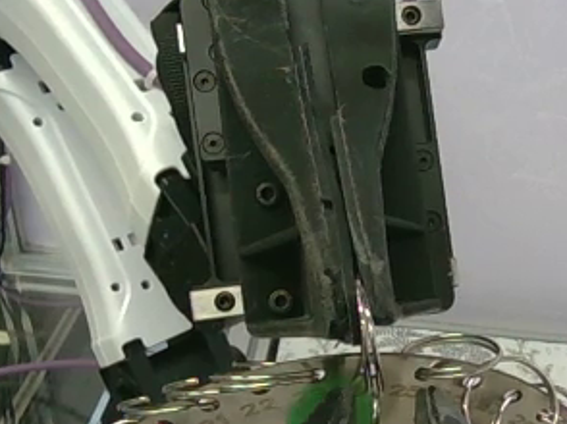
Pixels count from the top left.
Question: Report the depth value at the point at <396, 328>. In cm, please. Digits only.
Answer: 74.9

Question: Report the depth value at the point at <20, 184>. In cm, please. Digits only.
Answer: 82.4

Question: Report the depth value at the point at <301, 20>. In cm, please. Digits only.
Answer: 21.1

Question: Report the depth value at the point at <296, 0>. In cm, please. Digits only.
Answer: 21.4

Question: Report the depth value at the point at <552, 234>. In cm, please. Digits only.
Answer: 75.2

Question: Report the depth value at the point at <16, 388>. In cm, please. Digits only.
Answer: 67.1

